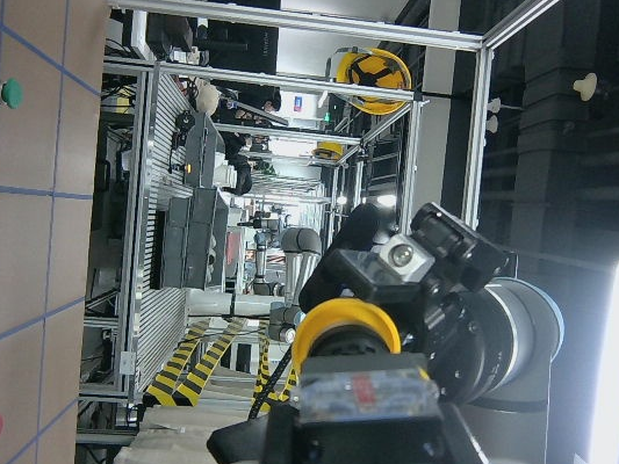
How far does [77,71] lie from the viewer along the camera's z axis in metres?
1.107

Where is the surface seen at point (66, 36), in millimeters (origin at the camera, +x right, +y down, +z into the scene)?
(-462, -373, 1039)

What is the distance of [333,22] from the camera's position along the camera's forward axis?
121.9 cm

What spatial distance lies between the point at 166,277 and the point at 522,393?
1.839 m

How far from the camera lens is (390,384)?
13.5 centimetres

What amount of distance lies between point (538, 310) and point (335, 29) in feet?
3.251

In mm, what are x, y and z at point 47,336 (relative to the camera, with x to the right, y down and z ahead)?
(-525, 211, 1083)

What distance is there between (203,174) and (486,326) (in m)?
2.097

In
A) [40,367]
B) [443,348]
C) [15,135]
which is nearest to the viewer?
[443,348]

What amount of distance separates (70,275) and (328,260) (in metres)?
1.068

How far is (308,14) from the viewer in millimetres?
1217

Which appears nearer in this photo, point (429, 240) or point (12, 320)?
point (429, 240)

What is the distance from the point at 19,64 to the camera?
0.868 meters

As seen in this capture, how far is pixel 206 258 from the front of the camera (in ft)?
6.889

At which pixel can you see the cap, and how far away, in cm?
(344,326), 17.9 cm

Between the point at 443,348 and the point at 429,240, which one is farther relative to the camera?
the point at 443,348

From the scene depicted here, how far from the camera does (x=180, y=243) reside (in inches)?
82.47

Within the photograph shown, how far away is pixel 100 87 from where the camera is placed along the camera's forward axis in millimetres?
1251
